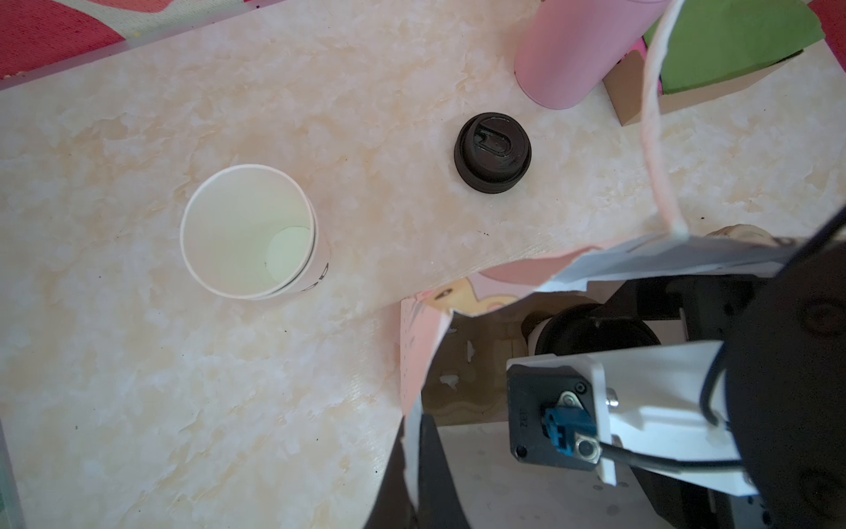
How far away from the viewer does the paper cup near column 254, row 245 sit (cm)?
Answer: 28 cm
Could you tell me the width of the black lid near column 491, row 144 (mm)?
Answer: 88 mm
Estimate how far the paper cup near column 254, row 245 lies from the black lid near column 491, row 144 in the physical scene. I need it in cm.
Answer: 27 cm
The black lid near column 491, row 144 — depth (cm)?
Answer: 34 cm
